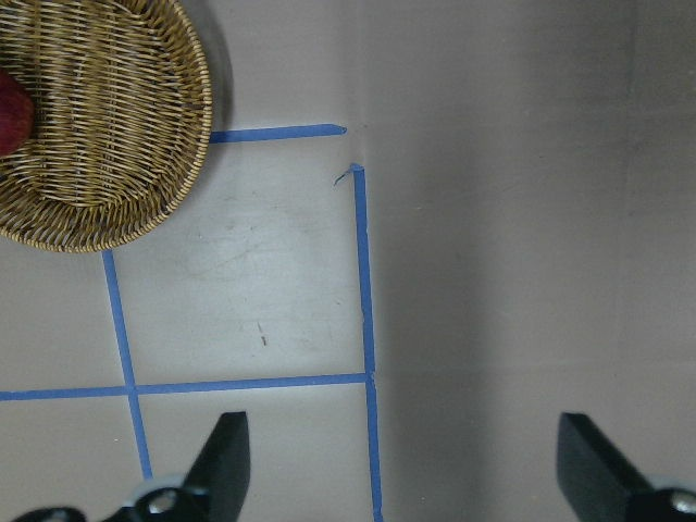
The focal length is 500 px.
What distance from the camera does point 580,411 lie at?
499 millimetres

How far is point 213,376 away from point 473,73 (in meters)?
0.367

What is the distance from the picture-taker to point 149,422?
0.505 m

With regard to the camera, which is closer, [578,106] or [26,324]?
[578,106]

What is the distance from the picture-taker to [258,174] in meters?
0.448

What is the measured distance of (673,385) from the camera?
0.493 meters

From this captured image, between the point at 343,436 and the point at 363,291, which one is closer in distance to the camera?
the point at 363,291

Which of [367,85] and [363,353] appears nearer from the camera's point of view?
[367,85]

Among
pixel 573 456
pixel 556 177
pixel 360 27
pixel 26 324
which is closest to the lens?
pixel 573 456

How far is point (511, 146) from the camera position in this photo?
440mm

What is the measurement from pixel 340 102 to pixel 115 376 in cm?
33.9

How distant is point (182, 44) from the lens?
1.308ft

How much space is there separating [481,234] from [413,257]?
0.064 meters

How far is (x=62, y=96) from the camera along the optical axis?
42.7cm

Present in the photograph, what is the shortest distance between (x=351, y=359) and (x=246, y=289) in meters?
0.121

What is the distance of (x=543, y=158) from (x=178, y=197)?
314 millimetres

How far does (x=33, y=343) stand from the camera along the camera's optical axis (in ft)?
1.594

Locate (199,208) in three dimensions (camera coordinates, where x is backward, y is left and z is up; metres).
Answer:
(-0.455, 0.137, 0.049)

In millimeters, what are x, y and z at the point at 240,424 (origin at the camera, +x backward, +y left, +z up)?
(-142, 31, -46)

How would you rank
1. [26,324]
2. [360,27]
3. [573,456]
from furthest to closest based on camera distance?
[26,324] > [360,27] > [573,456]

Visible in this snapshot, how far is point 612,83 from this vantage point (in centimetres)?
43.0

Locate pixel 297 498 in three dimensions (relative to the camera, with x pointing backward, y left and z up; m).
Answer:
(-0.524, 0.056, -0.245)

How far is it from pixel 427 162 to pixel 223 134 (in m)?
0.180
